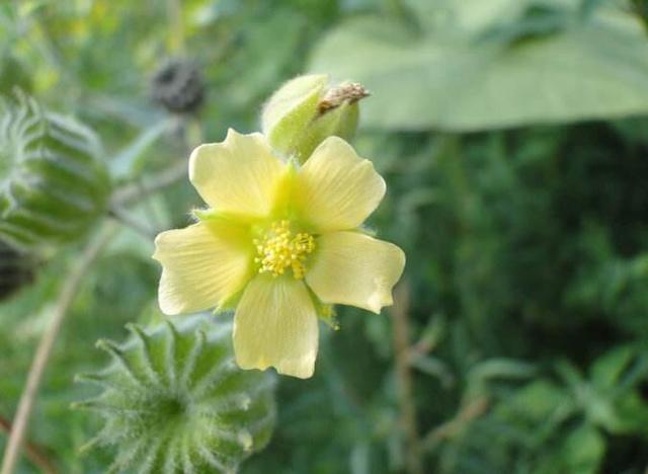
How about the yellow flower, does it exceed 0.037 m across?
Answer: No
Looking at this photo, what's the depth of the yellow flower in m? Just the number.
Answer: 0.14
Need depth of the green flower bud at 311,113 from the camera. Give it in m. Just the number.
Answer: 0.14
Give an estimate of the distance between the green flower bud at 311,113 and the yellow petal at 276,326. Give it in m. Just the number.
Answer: 0.02
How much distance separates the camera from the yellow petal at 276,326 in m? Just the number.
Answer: 0.14
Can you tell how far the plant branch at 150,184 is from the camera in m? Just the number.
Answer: 0.20
